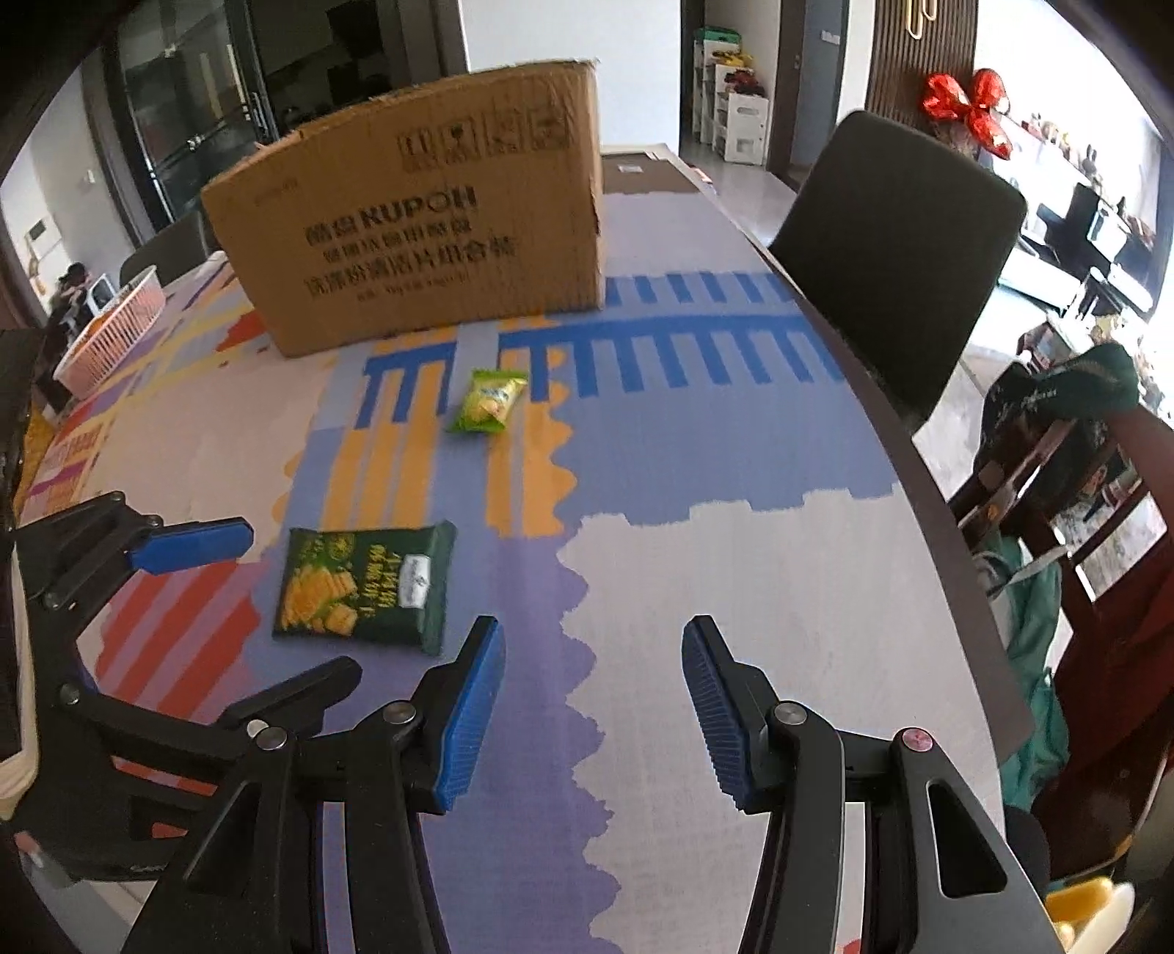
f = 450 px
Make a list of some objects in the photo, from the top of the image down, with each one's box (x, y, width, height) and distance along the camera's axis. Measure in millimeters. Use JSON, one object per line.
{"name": "brown cardboard box", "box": [203, 62, 399, 294], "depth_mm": 184}
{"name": "dark gray chair", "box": [770, 112, 257, 320], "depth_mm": 435}
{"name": "small green candy packet", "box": [451, 369, 78, 65], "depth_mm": 203}
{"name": "dark green snack packet", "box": [274, 521, 182, 134], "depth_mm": 157}

